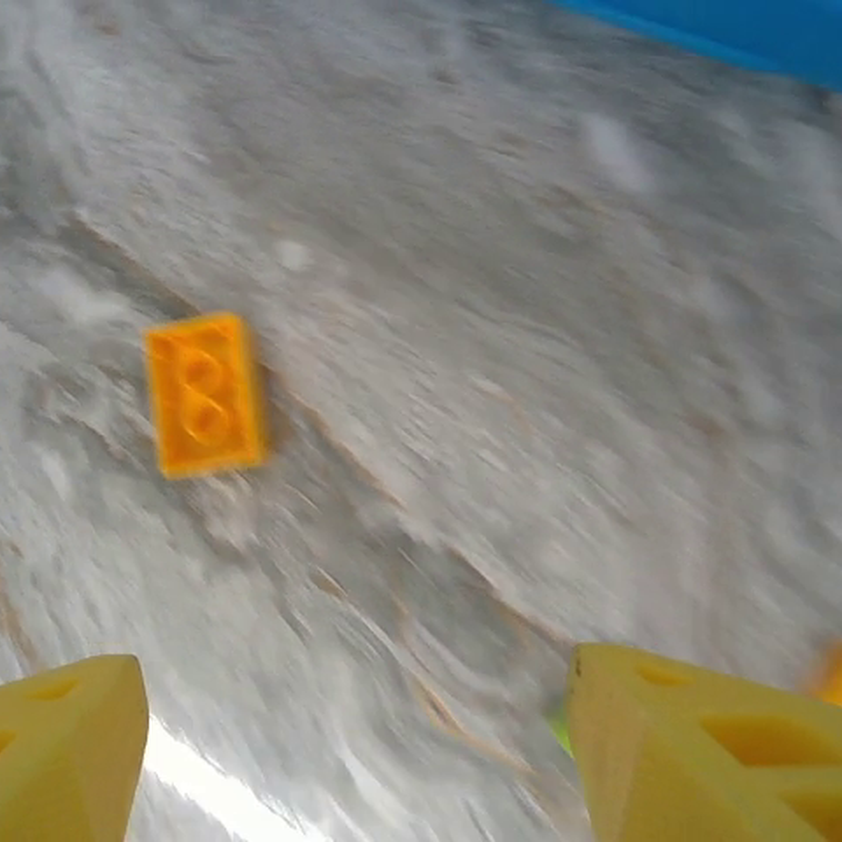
**Question:** How far is it from the fingertips to the orange lego at (207, 399)? Give it in millimetres. Answer in JSON.
**Answer:** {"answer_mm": 142}

